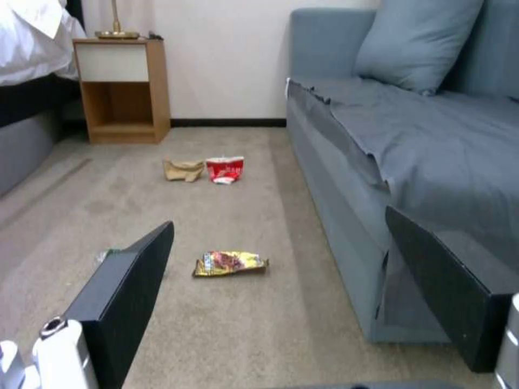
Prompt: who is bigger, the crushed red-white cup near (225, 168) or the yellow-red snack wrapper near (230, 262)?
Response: the yellow-red snack wrapper

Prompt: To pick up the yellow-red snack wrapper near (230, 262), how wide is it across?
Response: 5.9cm

